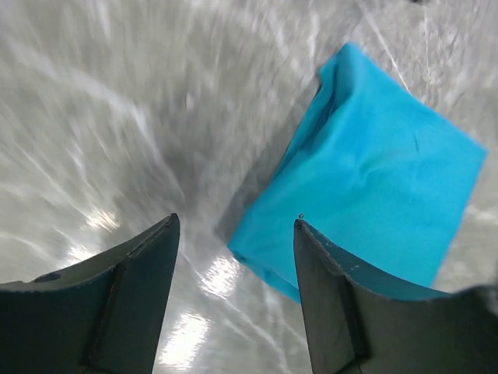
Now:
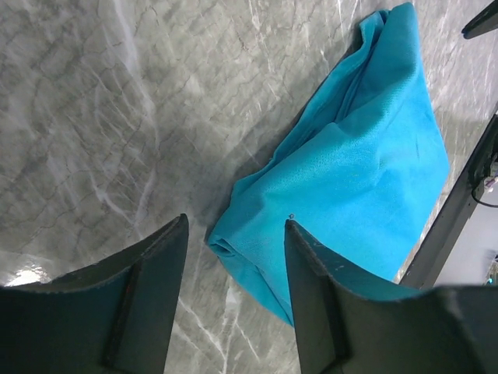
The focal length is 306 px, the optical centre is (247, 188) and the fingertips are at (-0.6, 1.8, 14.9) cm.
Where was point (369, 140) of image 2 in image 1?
[324, 155]
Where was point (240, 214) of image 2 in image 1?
[242, 232]
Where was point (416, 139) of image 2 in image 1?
[414, 136]
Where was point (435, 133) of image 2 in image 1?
[441, 123]
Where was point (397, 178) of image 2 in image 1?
[390, 175]
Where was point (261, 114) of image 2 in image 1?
[252, 161]
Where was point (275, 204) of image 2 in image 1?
[269, 220]
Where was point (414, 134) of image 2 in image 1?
[410, 132]
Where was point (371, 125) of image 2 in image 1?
[321, 143]
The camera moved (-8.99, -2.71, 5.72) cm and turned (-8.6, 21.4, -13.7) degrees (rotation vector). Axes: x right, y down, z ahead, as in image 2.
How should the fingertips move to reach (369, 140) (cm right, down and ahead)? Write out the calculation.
Match in image 1: (324, 155)
Lens distortion: small
Corrected for the turn = (324, 155) rotated by (8.6, -21.4, 13.7) degrees = (220, 115)
Parallax in x = 220 − 369 = -149 px
Pixels from centre = 220 − 247 = -27 px
Depth = (focal length × move right − pixels from centre × move ahead) / parallax = (306 × (-8.99) − (-27) × 5.72) / (-149) = (-2750.94 − (-154.44)) / (-149) = -2596.5 / (-149) = 17.4 cm
Right of the camera = (x − centre x) × depth / focal length = (369 − 247) × 17.4 / 306 = 6.9 cm
Down from the camera = (y − centre y) × depth / focal length = (140 − 188) × 17.4 / 306 = -2.7 cm
From the fingertips = (right, down, depth) − fingertips = (6.9, -2.7, 17.4) − (-0.6, 1.8, 14.9) = (7.5, -4.5, 2.5) cm
Would the fingertips close on that exact spot? no
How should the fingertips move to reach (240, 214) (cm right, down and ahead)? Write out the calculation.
Match in image 1: (242, 232)
Lens distortion: small
Corrected for the turn = (242, 232) rotated by (8.6, -21.4, 13.7) degrees = (117, 170)
Parallax in x = 117 − 240 = -123 px
Pixels from centre = 117 − 247 = -130 px
Depth = (focal length × move right − pixels from centre × move ahead) / parallax = (306 × (-8.99) − (-130) × 5.72) / (-123) = (-2750.94 − (-743.6)) / (-123) = -2007.34 / (-123) = 16.3 cm
Right of the camera = (x − centre x) × depth / focal length = (240 − 247) × 16.3 / 306 = -0.4 cm
Down from the camera = (y − centre y) × depth / focal length = (214 − 188) × 16.3 / 306 = 1.4 cm
From the fingertips = (right, down, depth) − fingertips = (-0.4, 1.4, 16.3) − (-0.6, 1.8, 14.9) = (0.2, -0.4, 1.4) cm
Would the fingertips close on that exact spot? maybe
